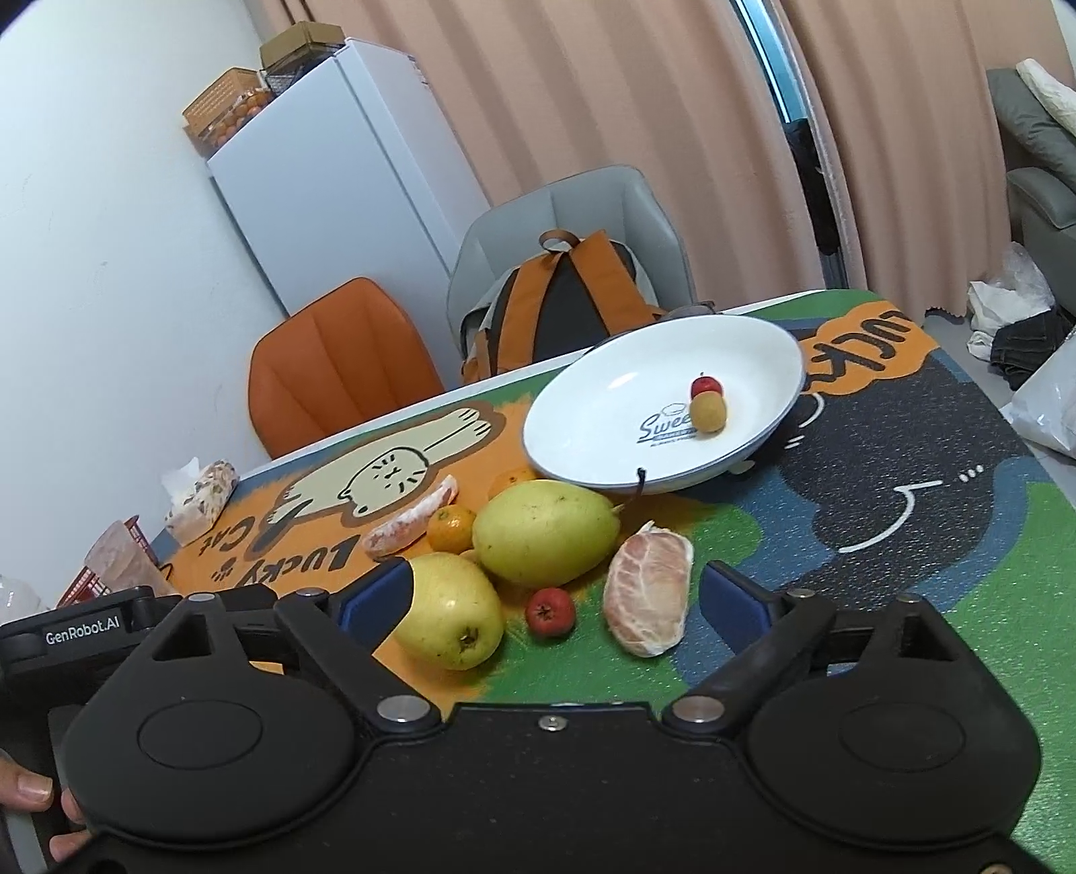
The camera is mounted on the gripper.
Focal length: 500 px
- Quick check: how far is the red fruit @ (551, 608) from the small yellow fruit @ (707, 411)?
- roughly 0.164 m
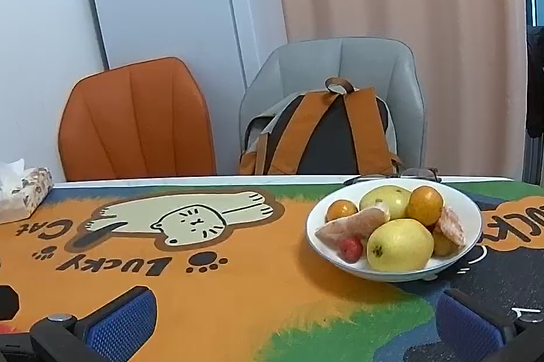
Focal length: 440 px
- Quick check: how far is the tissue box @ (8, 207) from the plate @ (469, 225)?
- roughly 0.773 m
